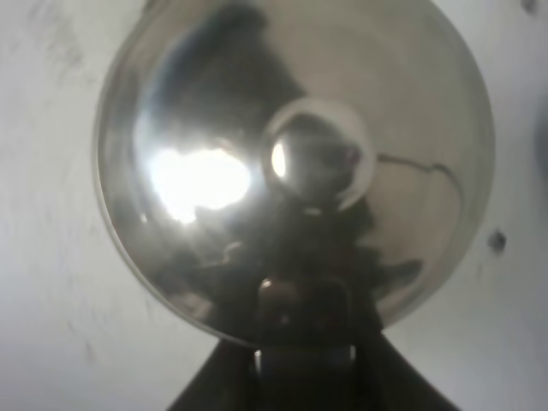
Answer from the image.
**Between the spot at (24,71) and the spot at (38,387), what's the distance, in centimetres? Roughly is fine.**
Roughly 13 centimetres

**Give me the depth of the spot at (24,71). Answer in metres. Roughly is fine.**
Roughly 0.21 metres

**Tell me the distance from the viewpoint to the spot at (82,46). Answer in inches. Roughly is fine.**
Roughly 8 inches

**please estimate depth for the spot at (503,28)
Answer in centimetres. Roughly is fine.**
Roughly 24 centimetres

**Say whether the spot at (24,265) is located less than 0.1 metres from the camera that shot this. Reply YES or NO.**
NO

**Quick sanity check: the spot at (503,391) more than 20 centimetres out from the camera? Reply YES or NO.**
YES

